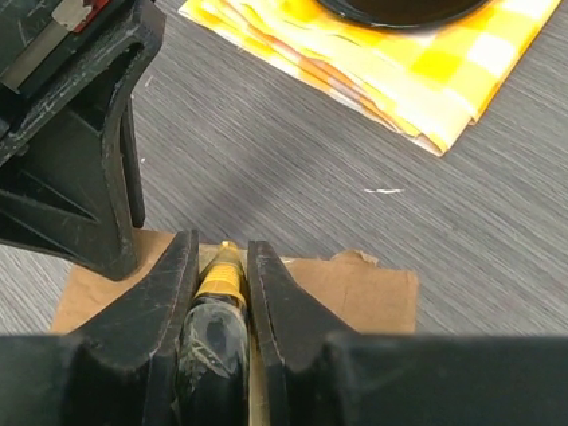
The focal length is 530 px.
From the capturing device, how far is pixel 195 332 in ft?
0.28

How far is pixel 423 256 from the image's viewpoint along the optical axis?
31.4 centimetres

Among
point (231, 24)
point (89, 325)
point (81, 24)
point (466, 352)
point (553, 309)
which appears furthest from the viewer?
point (231, 24)

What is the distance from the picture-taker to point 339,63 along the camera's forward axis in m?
0.34

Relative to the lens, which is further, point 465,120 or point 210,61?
point 210,61

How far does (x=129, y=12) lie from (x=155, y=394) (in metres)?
0.11

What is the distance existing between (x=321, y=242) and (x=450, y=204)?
8.1 cm

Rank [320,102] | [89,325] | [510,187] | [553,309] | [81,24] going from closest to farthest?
[89,325] < [81,24] < [553,309] < [510,187] < [320,102]

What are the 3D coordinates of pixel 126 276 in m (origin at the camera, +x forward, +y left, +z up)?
(0.220, 0.067, -0.027)

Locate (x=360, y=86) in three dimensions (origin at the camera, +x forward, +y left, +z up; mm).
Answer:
(339, -48, 81)

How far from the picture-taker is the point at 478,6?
355mm

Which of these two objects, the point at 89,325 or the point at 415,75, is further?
the point at 415,75

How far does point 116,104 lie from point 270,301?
88 mm

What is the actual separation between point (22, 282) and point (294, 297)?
0.918ft

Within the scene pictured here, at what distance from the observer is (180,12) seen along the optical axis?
1.318ft

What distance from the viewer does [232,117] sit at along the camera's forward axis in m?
0.36

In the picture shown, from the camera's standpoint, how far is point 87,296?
219mm

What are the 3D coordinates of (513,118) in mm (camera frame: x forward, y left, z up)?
(347, -146, 60)

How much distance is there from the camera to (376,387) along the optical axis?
34 mm

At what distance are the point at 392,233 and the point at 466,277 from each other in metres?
0.05

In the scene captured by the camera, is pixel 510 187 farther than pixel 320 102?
No

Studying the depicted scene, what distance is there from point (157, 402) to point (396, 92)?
30.5 cm

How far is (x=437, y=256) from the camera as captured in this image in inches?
12.35
